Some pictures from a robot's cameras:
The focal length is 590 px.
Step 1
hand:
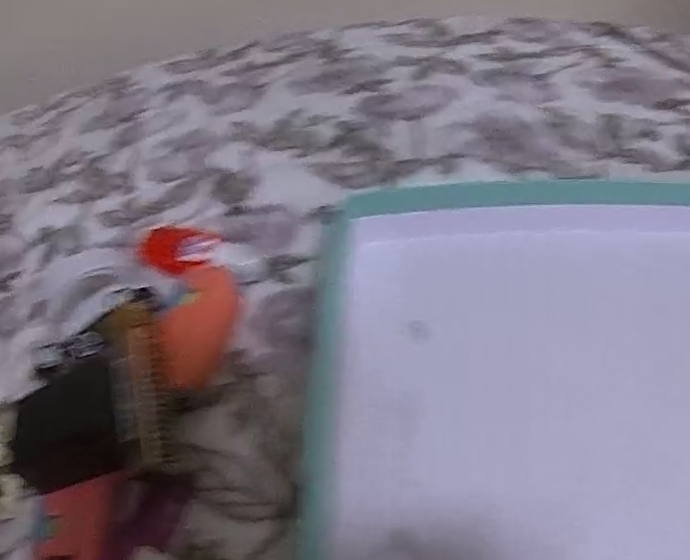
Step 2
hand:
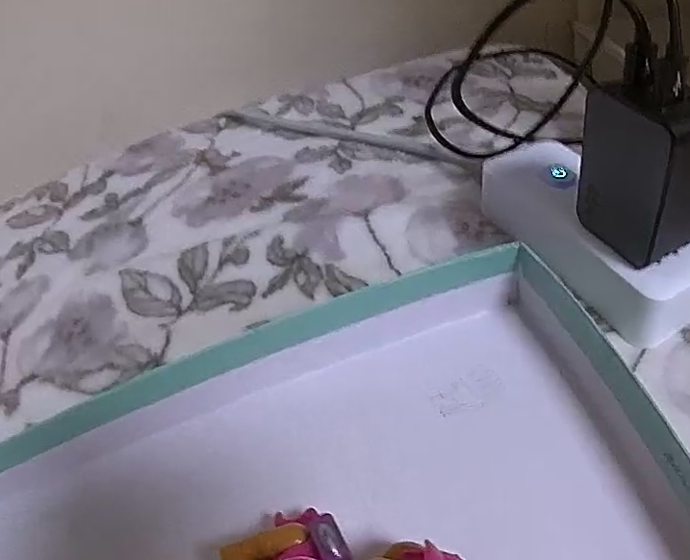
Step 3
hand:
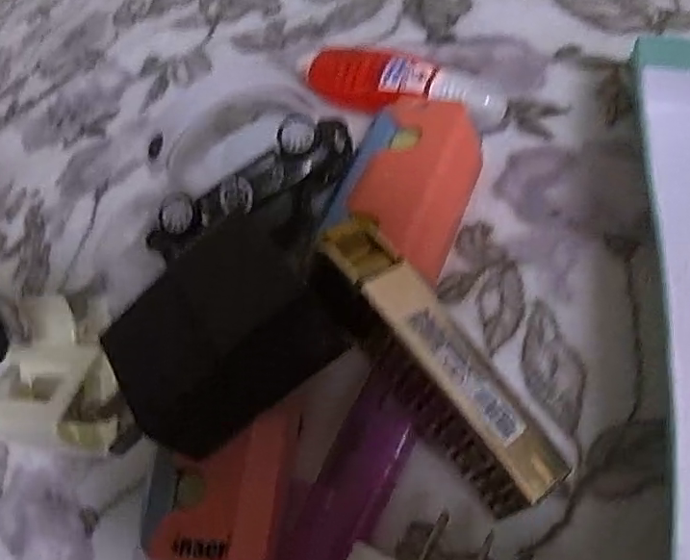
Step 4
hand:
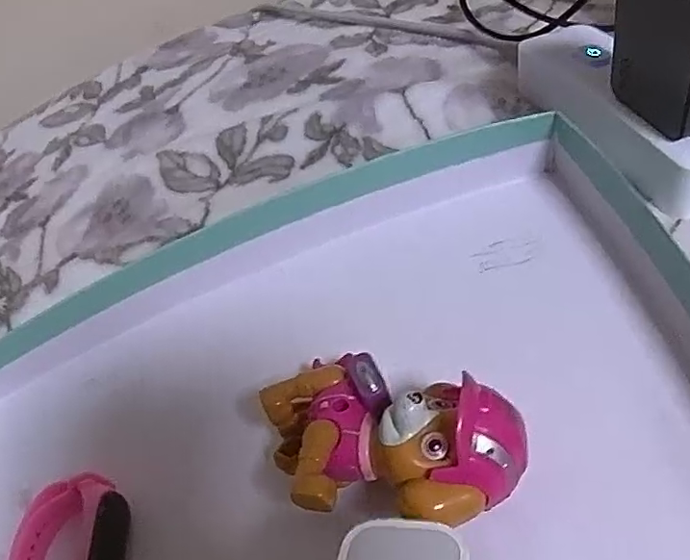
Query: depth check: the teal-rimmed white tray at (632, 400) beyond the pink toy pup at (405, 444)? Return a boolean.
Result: true
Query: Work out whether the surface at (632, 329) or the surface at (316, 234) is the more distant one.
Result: the surface at (316, 234)
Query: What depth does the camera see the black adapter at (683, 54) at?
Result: 17.6 cm
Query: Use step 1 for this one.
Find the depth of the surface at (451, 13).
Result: 50.2 cm
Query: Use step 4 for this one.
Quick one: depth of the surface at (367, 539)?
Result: 11.5 cm
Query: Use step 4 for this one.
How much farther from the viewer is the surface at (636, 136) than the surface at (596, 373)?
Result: 3.5 cm
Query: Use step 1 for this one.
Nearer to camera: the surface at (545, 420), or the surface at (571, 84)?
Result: the surface at (545, 420)
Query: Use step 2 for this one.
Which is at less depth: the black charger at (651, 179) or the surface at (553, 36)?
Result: the black charger at (651, 179)
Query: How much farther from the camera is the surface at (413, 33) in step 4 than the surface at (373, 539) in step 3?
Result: 20.3 cm
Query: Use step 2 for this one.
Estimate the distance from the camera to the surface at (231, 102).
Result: 47.4 cm
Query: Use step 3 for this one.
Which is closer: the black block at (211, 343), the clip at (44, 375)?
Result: the black block
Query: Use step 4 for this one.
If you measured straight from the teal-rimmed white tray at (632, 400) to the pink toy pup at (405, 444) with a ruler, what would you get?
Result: 8.1 cm
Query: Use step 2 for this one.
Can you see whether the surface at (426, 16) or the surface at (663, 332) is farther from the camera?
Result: the surface at (426, 16)
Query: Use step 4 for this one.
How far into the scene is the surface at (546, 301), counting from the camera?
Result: 20.2 cm
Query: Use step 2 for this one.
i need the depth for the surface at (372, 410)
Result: 21.6 cm
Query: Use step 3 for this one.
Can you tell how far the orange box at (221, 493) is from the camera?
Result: 13.9 cm
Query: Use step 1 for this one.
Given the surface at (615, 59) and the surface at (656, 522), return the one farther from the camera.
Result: the surface at (615, 59)
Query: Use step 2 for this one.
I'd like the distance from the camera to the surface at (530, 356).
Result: 22.2 cm
